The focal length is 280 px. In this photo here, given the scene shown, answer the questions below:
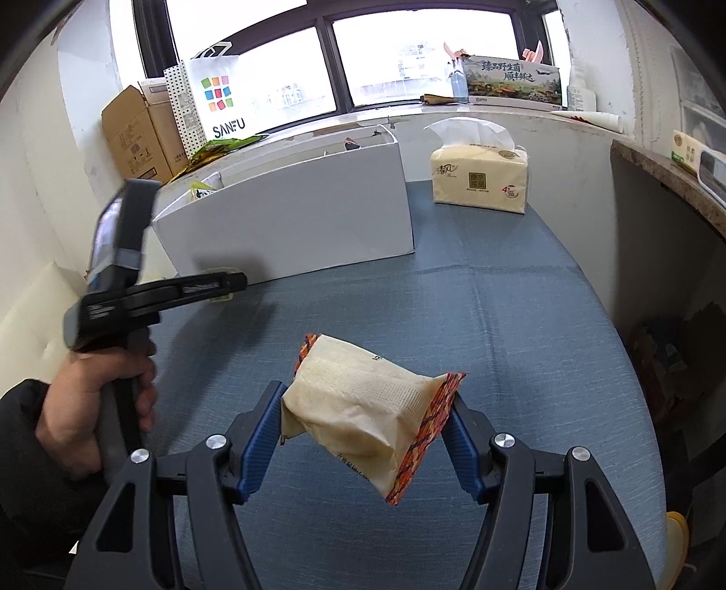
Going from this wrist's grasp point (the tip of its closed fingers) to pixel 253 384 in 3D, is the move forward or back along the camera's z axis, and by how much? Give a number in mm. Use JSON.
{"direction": "forward", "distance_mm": 78}

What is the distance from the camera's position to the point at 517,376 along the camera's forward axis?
6.46 inches

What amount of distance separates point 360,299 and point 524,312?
5.73 inches

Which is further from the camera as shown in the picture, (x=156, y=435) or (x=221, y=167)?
(x=221, y=167)

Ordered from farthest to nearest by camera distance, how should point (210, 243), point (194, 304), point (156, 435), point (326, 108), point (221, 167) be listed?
1. point (326, 108)
2. point (221, 167)
3. point (194, 304)
4. point (210, 243)
5. point (156, 435)

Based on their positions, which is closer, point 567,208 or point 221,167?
point 567,208

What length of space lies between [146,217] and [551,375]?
0.305m

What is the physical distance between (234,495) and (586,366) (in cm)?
22.2

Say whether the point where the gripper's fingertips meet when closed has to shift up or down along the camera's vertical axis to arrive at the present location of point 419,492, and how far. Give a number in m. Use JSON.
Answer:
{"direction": "down", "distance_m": 0.061}

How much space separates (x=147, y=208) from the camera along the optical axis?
147mm

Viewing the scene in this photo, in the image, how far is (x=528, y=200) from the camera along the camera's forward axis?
17.56 inches

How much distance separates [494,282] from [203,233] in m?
0.301

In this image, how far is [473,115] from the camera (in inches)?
14.41

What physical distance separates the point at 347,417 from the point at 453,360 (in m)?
0.111

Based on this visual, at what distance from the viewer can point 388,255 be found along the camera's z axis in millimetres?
292

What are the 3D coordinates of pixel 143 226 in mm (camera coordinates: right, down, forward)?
(-150, -61, 146)

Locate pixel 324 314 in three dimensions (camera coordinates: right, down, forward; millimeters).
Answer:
(-29, 1, 249)

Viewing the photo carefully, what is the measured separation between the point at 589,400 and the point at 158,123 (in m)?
1.074

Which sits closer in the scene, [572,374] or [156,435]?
[572,374]

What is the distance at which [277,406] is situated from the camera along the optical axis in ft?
0.356

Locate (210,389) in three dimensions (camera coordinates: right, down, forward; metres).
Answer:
(-0.127, 0.065, 0.211)

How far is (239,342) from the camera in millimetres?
246

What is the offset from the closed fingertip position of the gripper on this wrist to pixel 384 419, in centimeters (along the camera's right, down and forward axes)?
(0.9, 0.3, -3.1)

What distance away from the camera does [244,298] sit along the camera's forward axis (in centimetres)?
29.8

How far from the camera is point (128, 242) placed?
0.137 metres

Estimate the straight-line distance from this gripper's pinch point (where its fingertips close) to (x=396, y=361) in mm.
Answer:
73

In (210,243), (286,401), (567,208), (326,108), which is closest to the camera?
(286,401)
